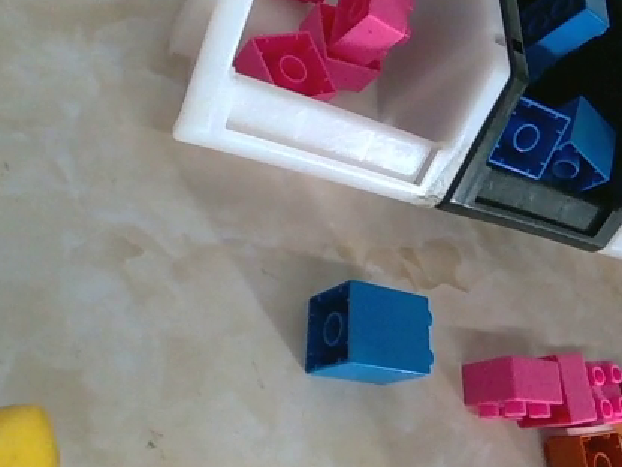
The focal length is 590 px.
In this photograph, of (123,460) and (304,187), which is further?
(304,187)

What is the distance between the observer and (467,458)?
0.261 meters

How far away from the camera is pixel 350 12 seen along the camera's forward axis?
25.4 cm

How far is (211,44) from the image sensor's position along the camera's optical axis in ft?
0.641

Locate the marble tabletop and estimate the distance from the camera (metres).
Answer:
(54, 265), 0.201 metres

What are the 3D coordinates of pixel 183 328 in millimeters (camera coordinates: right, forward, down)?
(-46, 216, 34)

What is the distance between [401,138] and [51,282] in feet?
0.466

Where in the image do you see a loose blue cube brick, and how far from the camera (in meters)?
(368,331), 0.218 meters

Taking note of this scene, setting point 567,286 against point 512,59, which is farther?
point 567,286

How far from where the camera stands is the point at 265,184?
0.255 meters

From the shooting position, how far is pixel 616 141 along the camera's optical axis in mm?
310

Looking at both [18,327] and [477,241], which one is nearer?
[18,327]

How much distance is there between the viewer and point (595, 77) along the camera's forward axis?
1.080 ft

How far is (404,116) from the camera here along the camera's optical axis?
28.1 centimetres

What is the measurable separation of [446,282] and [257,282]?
4.07 inches

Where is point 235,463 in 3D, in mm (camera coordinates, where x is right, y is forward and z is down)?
(-26, 210, 81)

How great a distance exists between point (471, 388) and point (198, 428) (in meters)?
0.129

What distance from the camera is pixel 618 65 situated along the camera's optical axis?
0.318m

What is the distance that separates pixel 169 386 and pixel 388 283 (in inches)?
4.34
